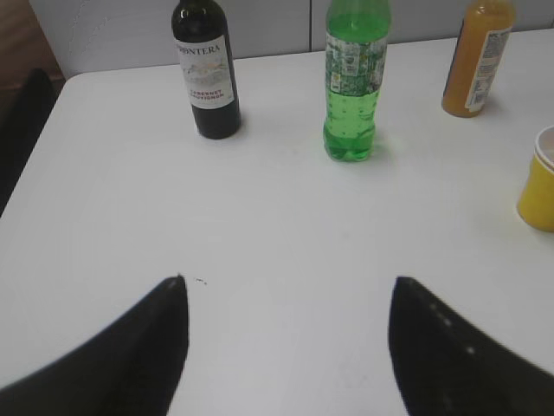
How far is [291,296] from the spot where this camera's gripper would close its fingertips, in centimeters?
25.5

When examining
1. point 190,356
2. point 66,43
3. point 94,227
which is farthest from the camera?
point 66,43

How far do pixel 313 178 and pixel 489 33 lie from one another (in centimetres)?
23.6

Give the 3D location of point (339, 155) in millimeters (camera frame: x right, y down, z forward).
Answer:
(68, -46, 482)

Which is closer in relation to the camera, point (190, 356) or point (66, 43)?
point (190, 356)

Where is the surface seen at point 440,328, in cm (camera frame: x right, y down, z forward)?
(3.3, 2.8, 8.9)

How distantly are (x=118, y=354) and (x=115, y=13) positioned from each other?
62.6 centimetres

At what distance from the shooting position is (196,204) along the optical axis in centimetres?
44.7

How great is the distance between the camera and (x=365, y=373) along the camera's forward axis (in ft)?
1.06

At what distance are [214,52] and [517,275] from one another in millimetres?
358

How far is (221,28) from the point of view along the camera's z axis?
0.43m

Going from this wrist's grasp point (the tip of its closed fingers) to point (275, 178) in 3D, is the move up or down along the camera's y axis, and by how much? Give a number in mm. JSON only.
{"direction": "up", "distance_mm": 52}

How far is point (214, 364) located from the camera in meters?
0.33

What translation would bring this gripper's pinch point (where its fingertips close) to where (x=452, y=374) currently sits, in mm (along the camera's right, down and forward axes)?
(31, 2, -39)

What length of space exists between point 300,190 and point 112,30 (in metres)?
0.39

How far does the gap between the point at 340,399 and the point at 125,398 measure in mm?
268

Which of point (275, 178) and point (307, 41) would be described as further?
point (307, 41)

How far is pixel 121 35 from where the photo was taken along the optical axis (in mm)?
623

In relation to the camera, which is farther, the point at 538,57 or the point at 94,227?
the point at 538,57

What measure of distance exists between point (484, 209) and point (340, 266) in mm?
165

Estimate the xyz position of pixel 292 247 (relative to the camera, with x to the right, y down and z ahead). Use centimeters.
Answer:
(1.2, 4.9, 40.5)

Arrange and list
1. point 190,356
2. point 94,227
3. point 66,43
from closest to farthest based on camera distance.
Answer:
point 190,356
point 94,227
point 66,43

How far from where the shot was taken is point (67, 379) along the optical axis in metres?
0.07

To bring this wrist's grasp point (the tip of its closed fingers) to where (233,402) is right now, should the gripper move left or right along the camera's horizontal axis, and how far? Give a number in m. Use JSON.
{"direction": "left", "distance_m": 0.036}

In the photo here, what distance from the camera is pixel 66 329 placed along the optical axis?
353mm

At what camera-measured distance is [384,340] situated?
34.0 cm

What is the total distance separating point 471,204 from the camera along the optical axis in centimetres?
43.8
